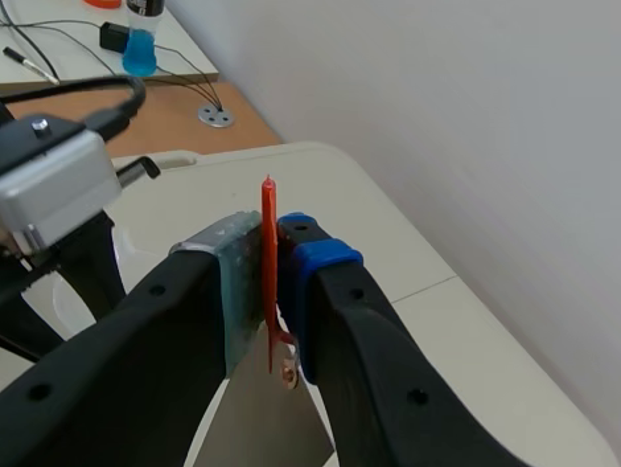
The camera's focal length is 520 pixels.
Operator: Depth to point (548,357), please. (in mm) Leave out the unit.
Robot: 701
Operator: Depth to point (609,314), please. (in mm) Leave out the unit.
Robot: 619
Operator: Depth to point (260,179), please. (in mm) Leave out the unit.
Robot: 634
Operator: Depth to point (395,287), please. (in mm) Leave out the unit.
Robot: 575
